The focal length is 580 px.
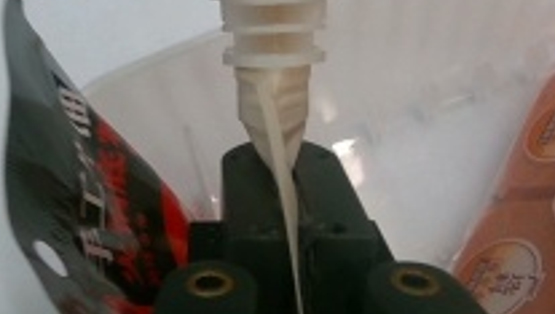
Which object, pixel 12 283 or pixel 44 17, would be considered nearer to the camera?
pixel 12 283

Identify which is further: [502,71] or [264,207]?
[502,71]

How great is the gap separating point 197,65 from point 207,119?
2.7 centimetres

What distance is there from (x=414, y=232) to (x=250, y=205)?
0.169 meters

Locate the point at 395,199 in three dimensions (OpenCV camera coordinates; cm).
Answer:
(4.9, 1.8, 25.3)

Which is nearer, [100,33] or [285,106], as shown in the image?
[285,106]

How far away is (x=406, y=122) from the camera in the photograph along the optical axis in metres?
0.267

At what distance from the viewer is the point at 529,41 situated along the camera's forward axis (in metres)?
0.260

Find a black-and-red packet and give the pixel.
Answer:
[87,207]

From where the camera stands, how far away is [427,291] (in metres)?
0.071

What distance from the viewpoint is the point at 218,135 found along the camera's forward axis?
0.724 ft

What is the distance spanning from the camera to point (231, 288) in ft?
0.227

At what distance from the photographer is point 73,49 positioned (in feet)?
1.008

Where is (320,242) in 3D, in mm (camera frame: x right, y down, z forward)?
(6, 11, 79)

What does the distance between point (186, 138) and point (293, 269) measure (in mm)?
139

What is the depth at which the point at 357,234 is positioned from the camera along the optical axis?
0.262 ft

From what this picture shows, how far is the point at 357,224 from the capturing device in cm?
8.3

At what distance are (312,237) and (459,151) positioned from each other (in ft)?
0.641

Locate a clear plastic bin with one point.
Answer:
[486,6]
